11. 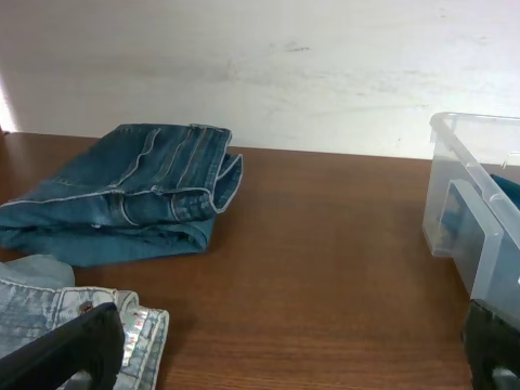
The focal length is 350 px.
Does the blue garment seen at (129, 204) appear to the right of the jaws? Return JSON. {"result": false}
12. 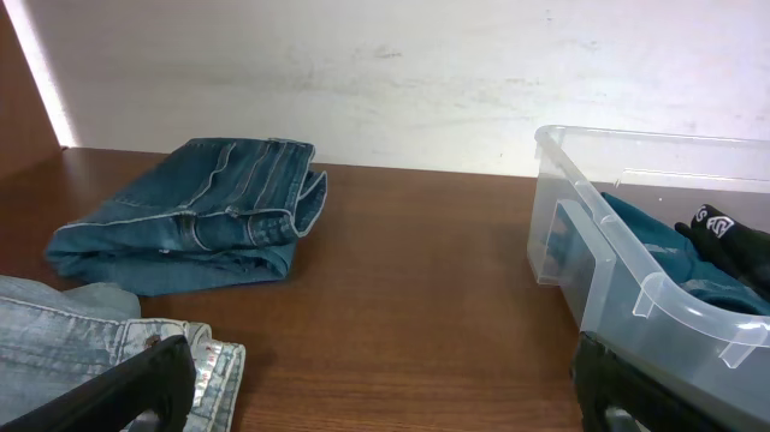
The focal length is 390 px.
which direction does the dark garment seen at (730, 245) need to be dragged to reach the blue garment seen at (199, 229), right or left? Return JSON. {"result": "left"}
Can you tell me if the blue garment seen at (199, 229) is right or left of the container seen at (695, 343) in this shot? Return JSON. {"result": "left"}
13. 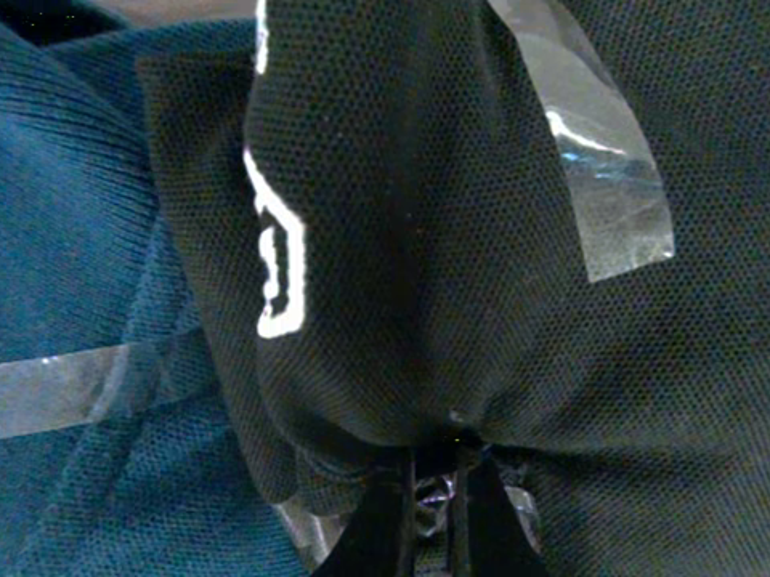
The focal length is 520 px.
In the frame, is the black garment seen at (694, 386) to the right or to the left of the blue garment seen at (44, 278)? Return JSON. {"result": "right"}
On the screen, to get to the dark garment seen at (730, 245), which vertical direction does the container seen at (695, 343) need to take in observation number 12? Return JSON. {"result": "up"}
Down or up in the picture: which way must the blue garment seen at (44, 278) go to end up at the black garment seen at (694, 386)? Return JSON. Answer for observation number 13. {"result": "down"}
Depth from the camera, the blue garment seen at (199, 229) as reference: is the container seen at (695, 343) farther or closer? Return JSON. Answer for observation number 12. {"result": "closer"}
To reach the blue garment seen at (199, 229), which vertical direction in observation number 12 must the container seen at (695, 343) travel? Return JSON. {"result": "up"}
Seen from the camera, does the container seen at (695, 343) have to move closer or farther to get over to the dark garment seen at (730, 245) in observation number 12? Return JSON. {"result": "farther"}
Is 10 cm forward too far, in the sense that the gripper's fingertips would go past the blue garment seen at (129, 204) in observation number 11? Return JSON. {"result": false}
